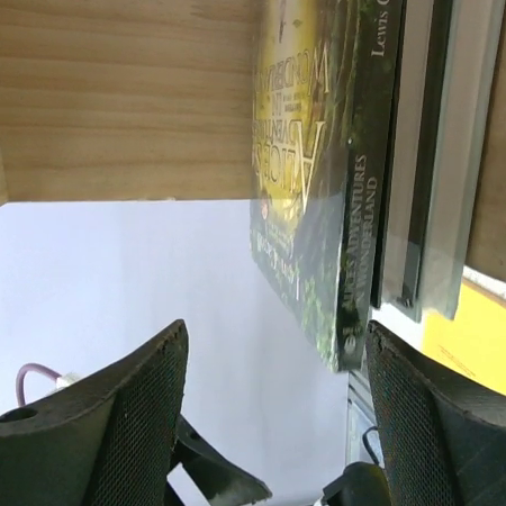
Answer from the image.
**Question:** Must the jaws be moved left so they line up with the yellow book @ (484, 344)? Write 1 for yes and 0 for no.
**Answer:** 0

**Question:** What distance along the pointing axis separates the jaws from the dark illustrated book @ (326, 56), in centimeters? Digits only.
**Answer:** 7.1

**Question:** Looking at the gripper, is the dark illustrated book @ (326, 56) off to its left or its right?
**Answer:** right

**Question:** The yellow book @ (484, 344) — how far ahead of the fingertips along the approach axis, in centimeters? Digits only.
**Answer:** 14.7

